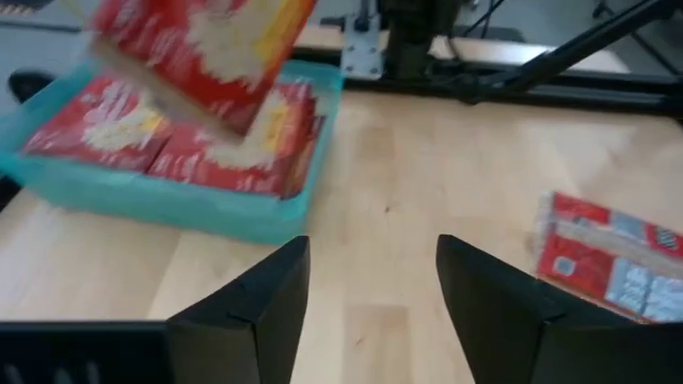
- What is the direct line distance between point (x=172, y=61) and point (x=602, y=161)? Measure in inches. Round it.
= 17
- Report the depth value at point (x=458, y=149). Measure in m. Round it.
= 0.38
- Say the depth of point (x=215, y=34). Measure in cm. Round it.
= 21
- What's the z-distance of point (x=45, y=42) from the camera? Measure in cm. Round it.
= 205
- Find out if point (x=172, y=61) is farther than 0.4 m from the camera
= No
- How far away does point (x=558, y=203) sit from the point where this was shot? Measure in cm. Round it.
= 32
